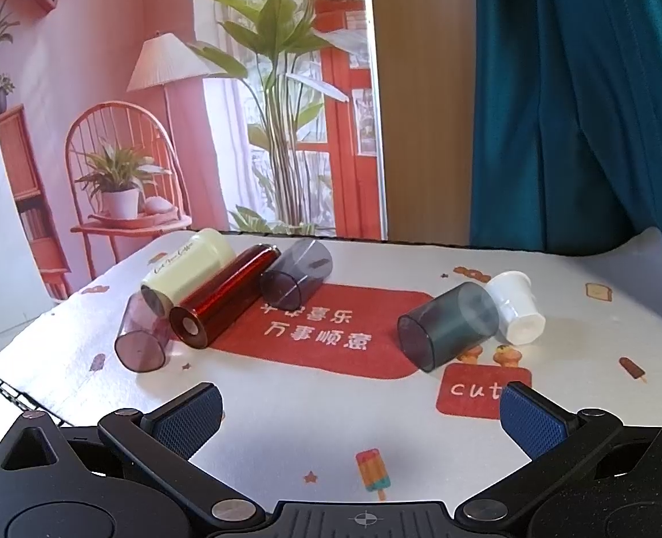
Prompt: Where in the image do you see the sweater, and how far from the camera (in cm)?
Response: Sweater not visible.

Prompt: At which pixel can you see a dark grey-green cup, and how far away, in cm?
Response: column 447, row 325, 41.5 cm

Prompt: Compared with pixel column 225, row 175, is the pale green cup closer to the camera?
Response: Yep.

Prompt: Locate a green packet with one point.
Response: No green packet in this image.

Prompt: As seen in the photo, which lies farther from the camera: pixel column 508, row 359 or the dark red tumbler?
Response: The dark red tumbler.

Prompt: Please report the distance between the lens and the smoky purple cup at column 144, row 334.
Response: Approximately 46.5 cm.

